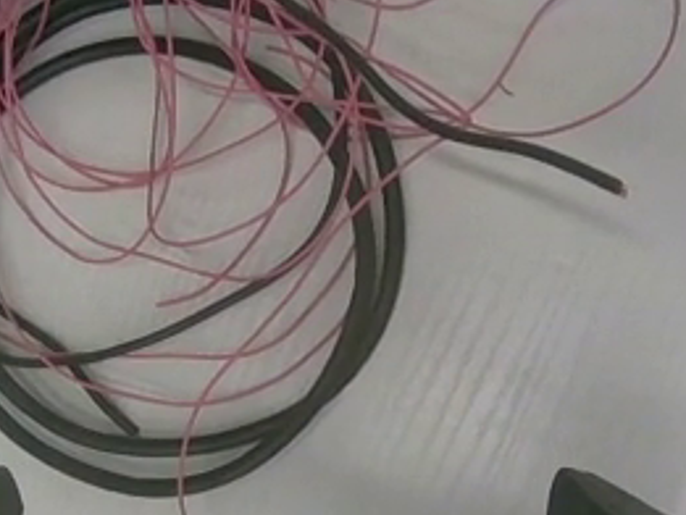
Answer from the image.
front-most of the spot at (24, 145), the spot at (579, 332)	spot at (579, 332)
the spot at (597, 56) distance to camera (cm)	29.2
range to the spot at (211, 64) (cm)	31.7
